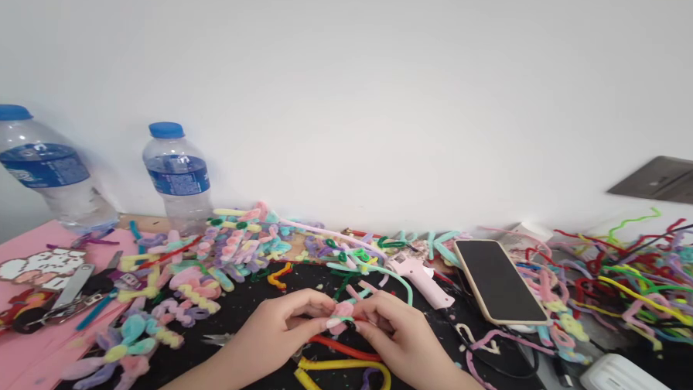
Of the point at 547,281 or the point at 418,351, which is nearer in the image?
the point at 418,351

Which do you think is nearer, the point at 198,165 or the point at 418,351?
the point at 418,351

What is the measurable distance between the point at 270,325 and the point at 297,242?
20.3 centimetres

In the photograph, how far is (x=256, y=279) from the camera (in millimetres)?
335

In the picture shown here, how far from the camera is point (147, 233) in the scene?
1.226 ft

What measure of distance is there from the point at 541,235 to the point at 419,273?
24.6cm

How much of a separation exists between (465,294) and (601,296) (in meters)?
0.213

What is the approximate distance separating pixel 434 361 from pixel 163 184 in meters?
0.389

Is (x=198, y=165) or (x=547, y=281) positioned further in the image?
(x=547, y=281)

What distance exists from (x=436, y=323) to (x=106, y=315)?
39.6 centimetres

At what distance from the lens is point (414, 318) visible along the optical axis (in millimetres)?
235

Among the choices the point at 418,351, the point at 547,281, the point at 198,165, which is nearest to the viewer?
the point at 418,351

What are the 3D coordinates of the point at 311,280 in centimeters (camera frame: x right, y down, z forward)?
(-5.1, 16.7, 35.1)

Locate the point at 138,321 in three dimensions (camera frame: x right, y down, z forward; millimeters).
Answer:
(-221, 178, 250)

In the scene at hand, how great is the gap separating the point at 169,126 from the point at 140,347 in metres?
0.303

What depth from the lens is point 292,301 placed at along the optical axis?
0.243 m

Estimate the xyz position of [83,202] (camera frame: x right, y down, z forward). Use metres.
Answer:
(-0.363, 0.014, 0.331)

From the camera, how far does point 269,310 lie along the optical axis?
0.230 m

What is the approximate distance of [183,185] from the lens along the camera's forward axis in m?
0.302

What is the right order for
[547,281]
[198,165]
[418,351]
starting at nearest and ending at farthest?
[418,351] → [198,165] → [547,281]

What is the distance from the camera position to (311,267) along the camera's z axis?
375 mm

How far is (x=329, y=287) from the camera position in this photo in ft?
1.141

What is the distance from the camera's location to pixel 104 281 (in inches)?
11.40
